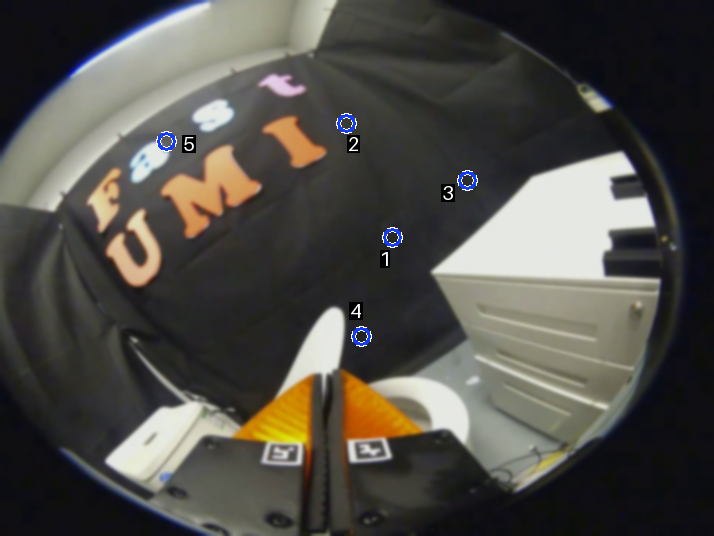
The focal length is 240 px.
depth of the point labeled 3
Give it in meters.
1.016 m.

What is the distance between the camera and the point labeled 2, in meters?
0.933 m.

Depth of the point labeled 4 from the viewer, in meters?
1.081 m.

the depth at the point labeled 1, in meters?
1.029 m.

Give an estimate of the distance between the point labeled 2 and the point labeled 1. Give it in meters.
0.637 m.

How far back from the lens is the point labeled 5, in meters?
0.764 m.

